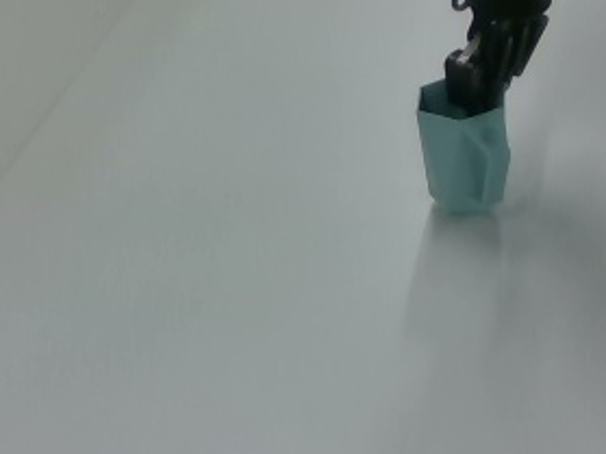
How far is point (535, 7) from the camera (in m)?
1.117
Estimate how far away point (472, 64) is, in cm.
113.2
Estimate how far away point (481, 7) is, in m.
1.127
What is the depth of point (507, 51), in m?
1.158
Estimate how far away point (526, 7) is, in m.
1.114
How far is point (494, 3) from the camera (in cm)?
111.7
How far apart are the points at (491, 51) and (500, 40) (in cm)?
1.2
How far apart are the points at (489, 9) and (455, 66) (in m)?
0.058
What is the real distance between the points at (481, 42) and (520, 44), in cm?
5.3
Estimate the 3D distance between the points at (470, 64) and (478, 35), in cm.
2.7
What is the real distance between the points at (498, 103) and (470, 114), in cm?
2.8
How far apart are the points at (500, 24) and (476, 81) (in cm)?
5.2
